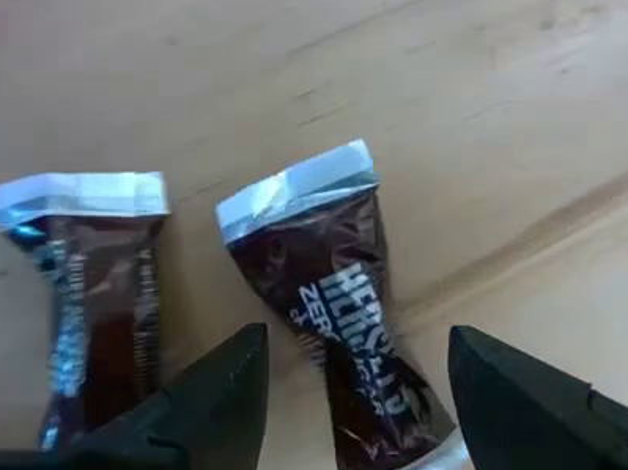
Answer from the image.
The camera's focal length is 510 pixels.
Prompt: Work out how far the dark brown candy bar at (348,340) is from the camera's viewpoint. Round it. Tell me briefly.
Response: I'd say 0.10 metres.

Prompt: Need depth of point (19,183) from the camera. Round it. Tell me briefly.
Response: Roughly 0.10 metres from the viewpoint.

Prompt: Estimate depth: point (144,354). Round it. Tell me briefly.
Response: Maybe 0.09 metres.

